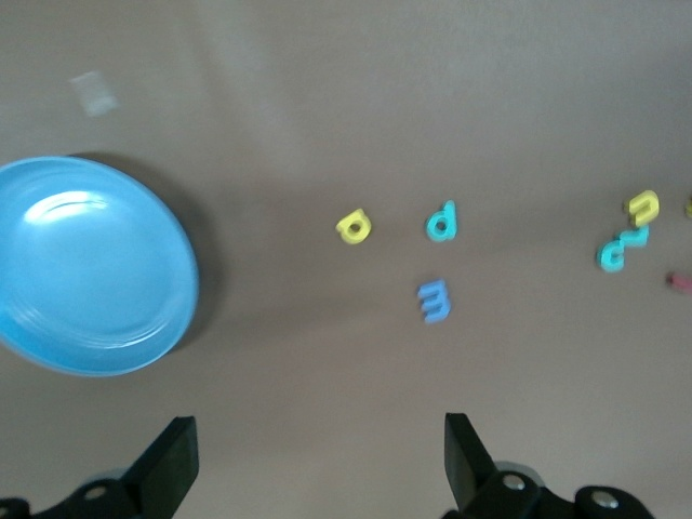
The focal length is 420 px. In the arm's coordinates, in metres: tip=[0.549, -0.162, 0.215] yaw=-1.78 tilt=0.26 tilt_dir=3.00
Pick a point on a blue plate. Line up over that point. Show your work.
Blue plate: at (100, 281)
Spot straight below the gripper: (333, 248)
Error right in the image ≈ -0.213 m
Error up in the image ≈ -0.025 m
Image right, in the arm's axes = (cos(yaw), sin(yaw)) = (cos(-1.78), sin(-1.78)) = (-0.208, -0.978)
Image up, in the arm's axes = (-sin(yaw), cos(yaw)) = (0.978, -0.208)
Move = error right * image right + error up * image up = -0.213 * (-0.208, -0.978) + (-0.025) * (0.978, -0.208) = (0.020, 0.214) m
Target = tip + move = (0.549, -0.162) + (0.020, 0.214) = (0.569, 0.052) m
Distance to move = sqrt(0.020^2 + 0.214^2) = 0.215 m
Lined up before the move (within 0.02 m)? 0.215 >= 0.02, so no
